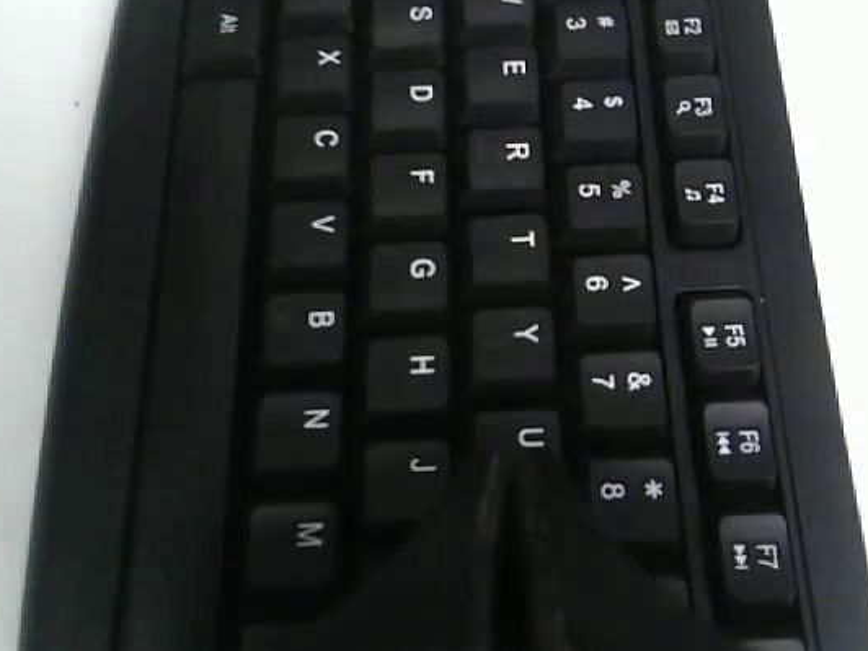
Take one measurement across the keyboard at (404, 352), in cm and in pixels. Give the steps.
Physical size ~ 14.3 cm
Endpoints: (57, 359), (824, 345)
Size in the image = sqrt((824 - 57)**2 + (359 - 345)**2) = 767 px
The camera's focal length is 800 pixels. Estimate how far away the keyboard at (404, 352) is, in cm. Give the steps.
Depth = focal length * physical size / size in the image = 800 * 14.3 / 767 = 14.9 cm
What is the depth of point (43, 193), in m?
0.18
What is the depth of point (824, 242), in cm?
17.5
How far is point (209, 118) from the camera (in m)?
0.16
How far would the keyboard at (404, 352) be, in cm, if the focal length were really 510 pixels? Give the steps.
Depth = focal length * physical size / size in the image = 510 * 14.3 / 767 = 9.5 cm
